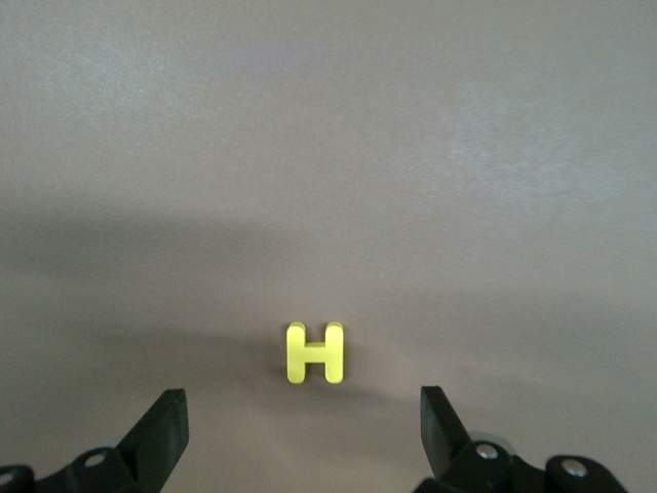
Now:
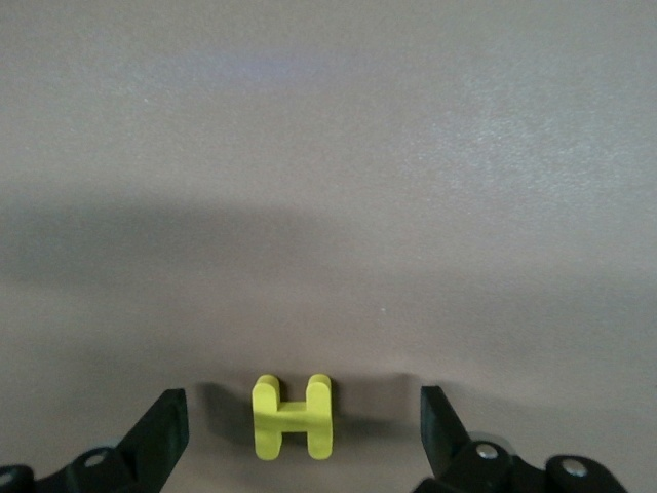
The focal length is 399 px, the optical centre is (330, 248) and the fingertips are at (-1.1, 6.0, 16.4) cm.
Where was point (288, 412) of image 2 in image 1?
[312, 348]
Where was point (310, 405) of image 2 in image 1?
[328, 344]
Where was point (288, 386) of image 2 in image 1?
[311, 330]
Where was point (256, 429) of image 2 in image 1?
[288, 359]
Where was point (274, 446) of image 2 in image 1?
[300, 372]
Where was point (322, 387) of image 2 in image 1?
[337, 330]
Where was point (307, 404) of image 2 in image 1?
[326, 343]
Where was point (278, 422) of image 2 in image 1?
[304, 355]
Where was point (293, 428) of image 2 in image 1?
[314, 360]
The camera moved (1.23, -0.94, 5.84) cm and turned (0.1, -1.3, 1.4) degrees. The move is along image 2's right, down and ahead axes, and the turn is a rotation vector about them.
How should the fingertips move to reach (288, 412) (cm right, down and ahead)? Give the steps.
In image 1: (312, 348)
Lens distortion: small
With the camera's turn undone = (312, 348) rotated by (-0.1, 1.3, -1.4) degrees = (324, 349)
Disparity in y = 349 − 412 = -63 px
Pixels from centre = 349 − 248 = 101 px
Depth = (focal length × move down − pixels from centre × move ahead) / disparity = (399 × (-0.94) − 101 × 5.84) / (-63) = (-375.06 − 589.84) / (-63) = -964.9 / (-63) = 15.3 cm
Right of the camera = (x − centre x) × depth / focal length = (288 − 330) × 15.3 / 399 = -1.6 cm
Down from the camera = (y − centre y) × depth / focal length = (412 − 248) × 15.3 / 399 = 6.3 cm
From the fingertips = (right, down, depth) − fingertips = (-1.6, 6.3, 15.3) − (-1.1, 6.0, 16.4) = (-0.5, 0.3, -1.1) cm
Would the fingertips close on that exact spot? yes
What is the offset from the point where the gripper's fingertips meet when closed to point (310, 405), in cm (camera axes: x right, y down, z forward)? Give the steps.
In image 1: (328, 344)
Lens distortion: small
With the camera's turn undone = (328, 344) rotated by (-0.1, 1.3, -1.4) degrees = (339, 345)
Disparity in y = 345 − 405 = -60 px
Pixels from centre = 345 − 248 = 97 px
Depth = (focal length × move down − pixels from centre × move ahead) / disparity = (399 × (-0.94) − 97 × 5.84) / (-60) = (-375.06 − 566.48) / (-60) = -941.54 / (-60) = 15.7 cm
Right of the camera = (x − centre x) × depth / focal length = (310 − 330) × 15.7 / 399 = -0.8 cm
Down from the camera = (y − centre y) × depth / focal length = (405 − 248) × 15.7 / 399 = 6.2 cm
From the fingertips = (right, down, depth) − fingertips = (-0.8, 6.2, 15.7) − (-1.1, 6.0, 16.4) = (0.3, 0.2, -0.7) cm
Would the fingertips close on that exact spot? yes
